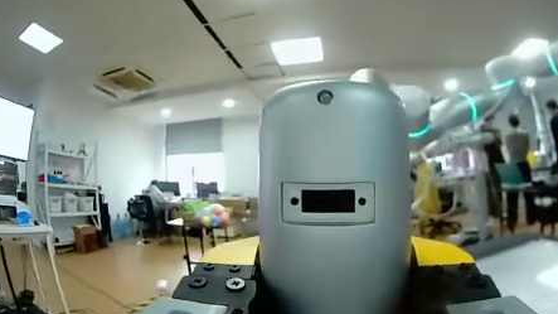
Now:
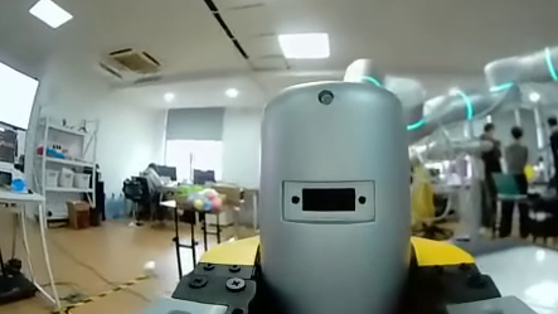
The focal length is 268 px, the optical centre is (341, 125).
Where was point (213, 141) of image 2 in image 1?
[214, 153]
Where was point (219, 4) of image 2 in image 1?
[209, 16]
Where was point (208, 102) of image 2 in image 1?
[205, 114]
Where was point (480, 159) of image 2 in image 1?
[482, 151]
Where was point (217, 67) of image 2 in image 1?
[212, 79]
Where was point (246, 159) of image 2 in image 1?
[248, 169]
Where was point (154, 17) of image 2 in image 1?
[145, 34]
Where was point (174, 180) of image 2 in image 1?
[178, 196]
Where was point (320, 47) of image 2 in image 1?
[314, 51]
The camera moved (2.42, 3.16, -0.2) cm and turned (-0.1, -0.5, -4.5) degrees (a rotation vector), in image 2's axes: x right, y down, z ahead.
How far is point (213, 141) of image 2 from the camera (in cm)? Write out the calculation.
Match in image 1: (214, 153)
Lens distortion: too large to triangulate
Depth by eye ≈ 493.0 cm
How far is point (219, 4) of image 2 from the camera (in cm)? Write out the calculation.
Match in image 1: (209, 16)
Lens distortion: too large to triangulate
Depth by eye ≈ 228.2 cm
